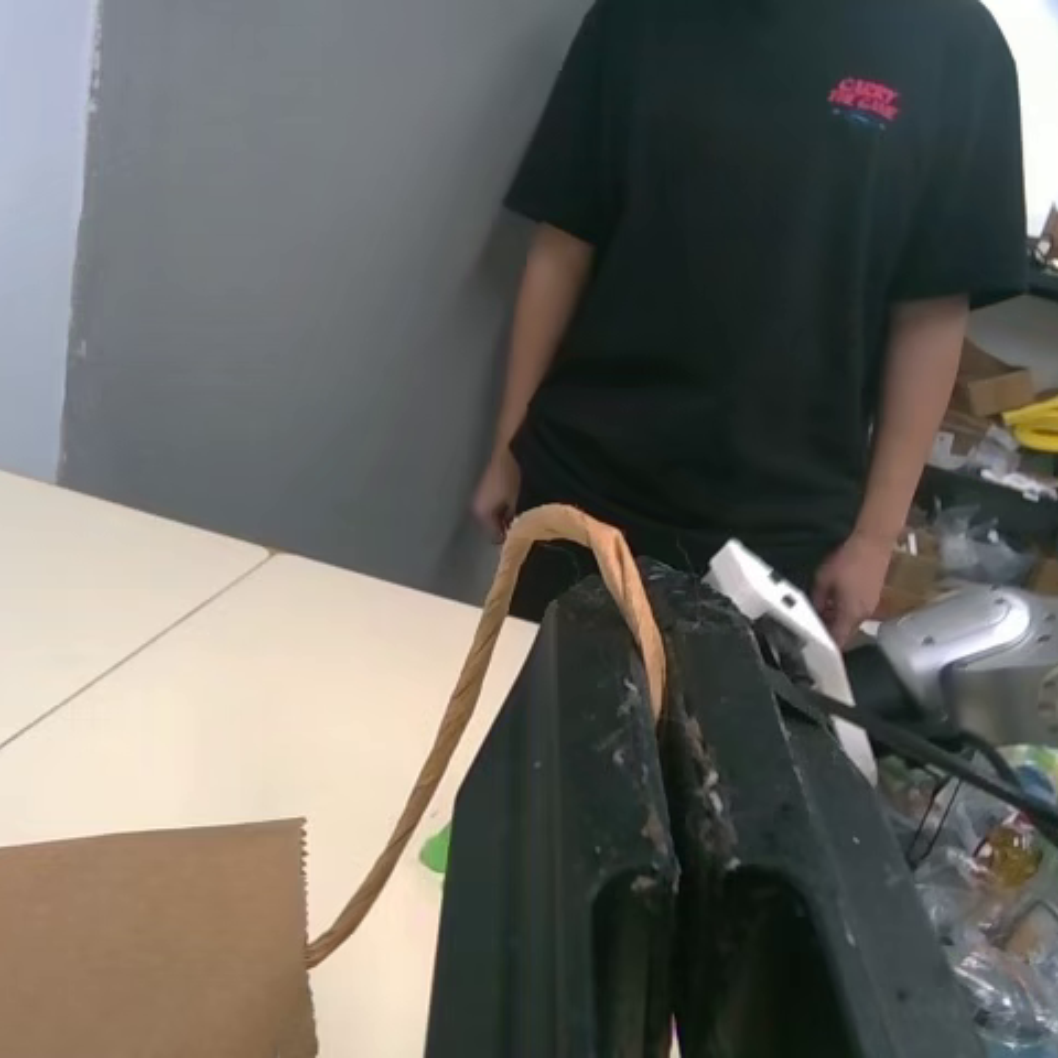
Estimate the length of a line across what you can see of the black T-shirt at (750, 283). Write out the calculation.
Physical size ~ 43.4 cm
Endpoints: (591, 283), (1023, 283)
Apparent size = 1023 - 591 = 432 px
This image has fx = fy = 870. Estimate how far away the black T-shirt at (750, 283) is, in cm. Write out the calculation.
Distance = focal length * physical size / apparent size = 870 * 43.4 / 432 = 87.4 cm
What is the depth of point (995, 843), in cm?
145.0
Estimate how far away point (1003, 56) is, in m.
0.83
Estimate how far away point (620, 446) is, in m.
0.90
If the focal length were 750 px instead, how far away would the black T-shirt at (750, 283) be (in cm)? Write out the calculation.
Distance = focal length * physical size / apparent size = 750 * 43.4 / 432 = 75.3 cm
